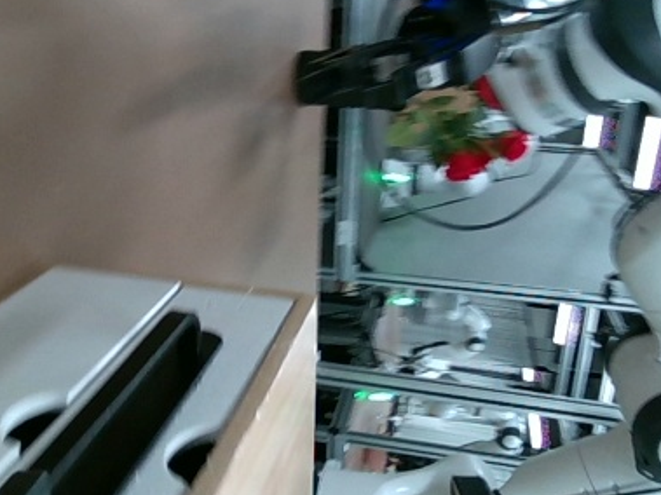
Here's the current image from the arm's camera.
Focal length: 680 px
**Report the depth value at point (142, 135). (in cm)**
61.0 cm

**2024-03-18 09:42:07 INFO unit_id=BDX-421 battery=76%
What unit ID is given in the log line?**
The unit ID is BDX-421.

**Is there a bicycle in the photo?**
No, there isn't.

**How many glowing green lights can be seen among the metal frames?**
There are three glowing green lights.

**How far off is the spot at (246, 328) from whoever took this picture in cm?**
40.3 cm

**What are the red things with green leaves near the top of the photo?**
Red flowers

